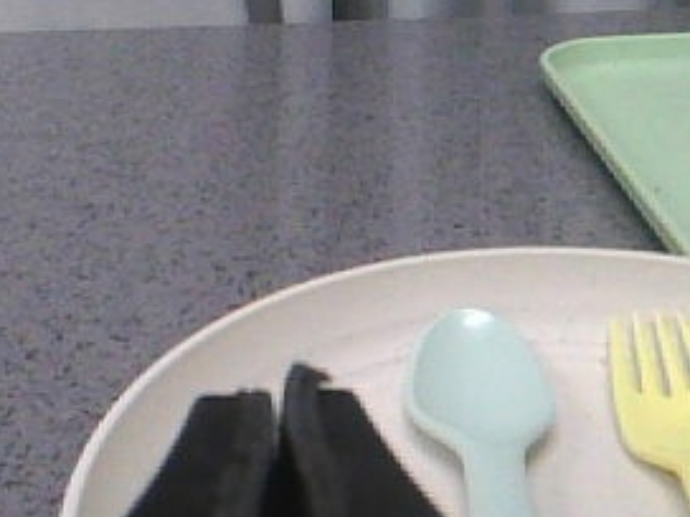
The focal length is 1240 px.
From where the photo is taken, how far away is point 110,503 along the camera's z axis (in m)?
0.230

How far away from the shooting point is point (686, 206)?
0.408m

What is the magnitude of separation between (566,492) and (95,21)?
0.440 meters

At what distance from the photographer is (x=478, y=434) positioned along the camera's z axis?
27.6 centimetres

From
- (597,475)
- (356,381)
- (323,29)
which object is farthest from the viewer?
(323,29)

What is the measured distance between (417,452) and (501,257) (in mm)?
58

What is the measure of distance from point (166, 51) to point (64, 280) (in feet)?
0.834

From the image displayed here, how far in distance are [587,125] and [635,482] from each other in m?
0.202

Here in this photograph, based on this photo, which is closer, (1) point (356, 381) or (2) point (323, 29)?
(1) point (356, 381)

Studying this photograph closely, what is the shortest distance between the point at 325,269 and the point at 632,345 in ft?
0.332

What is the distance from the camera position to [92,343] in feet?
1.091

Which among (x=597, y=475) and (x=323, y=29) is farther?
(x=323, y=29)

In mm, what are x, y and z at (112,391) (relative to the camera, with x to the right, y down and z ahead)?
(-58, 33, 310)

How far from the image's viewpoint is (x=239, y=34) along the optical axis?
24.62 inches

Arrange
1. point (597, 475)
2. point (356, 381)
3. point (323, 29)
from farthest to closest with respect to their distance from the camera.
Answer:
point (323, 29)
point (356, 381)
point (597, 475)

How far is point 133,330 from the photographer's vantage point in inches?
13.38

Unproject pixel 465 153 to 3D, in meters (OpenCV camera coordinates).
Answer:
(0.044, -0.039, 0.460)

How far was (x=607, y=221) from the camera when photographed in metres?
0.404

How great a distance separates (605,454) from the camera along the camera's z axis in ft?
0.933

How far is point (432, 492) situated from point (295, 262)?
0.401ft

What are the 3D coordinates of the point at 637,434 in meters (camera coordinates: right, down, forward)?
(0.064, 0.038, 0.281)

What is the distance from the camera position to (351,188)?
1.416 feet
